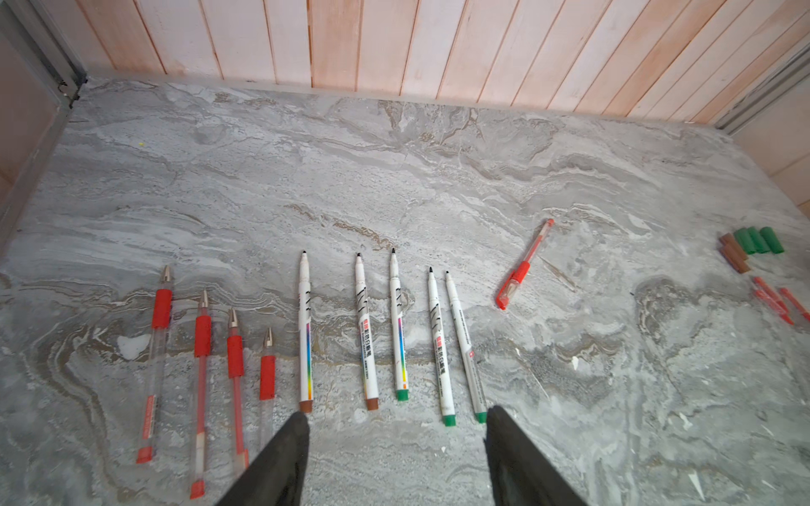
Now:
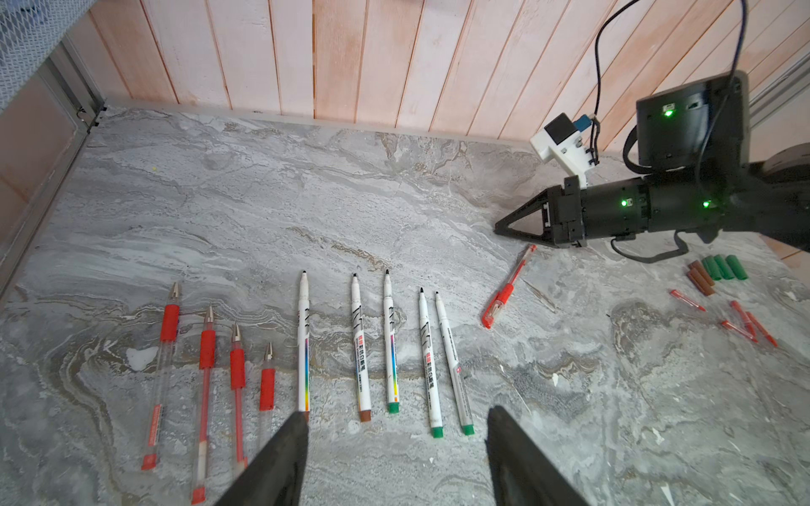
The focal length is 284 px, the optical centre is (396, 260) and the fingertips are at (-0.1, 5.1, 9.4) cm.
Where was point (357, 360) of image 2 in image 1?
[363, 345]
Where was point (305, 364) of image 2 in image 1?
[307, 350]
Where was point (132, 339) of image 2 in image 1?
[123, 326]
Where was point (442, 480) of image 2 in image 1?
[455, 470]
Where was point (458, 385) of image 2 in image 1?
[471, 370]
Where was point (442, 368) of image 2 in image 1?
[454, 353]
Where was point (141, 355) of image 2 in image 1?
[133, 343]
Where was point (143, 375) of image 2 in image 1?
[136, 364]
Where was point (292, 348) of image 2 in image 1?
[293, 333]
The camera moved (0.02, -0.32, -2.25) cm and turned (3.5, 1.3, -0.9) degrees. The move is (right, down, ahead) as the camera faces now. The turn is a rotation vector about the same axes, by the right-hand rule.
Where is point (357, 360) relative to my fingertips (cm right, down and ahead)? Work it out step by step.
Match in image 1: (363, 345)
Lens distortion: small
Without the rotation = (363, 345) rotated by (-3.5, -1.3, 0.9) degrees = (354, 364)
Disparity in y = 364 - 360 = 4 px, too small to triangulate
Estimated depth ~ 25.8 cm
Right of the camera ~ -3.5 cm
Down from the camera ~ 8.4 cm
Offset = (right, down, depth) - fingertips = (-3.5, 8.4, 25.8) - (-0.1, 5.1, 9.4) = (-3.4, 3.3, 16.4) cm
Is that point where the fingertips would close? no
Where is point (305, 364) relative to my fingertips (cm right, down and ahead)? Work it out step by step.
Match in image 1: (307, 350)
Lens distortion: small
Without the rotation = (307, 350) rotated by (-3.5, -1.3, 0.9) degrees = (296, 369)
Disparity in x = 296 - 305 = -9 px, too small to triangulate
Estimated depth ~ 24.5 cm
Right of the camera ~ -7.8 cm
Down from the camera ~ 8.3 cm
Offset = (right, down, depth) - fingertips = (-7.8, 8.3, 24.5) - (-0.1, 5.1, 9.4) = (-7.7, 3.2, 15.1) cm
Is that point where the fingertips would close? no
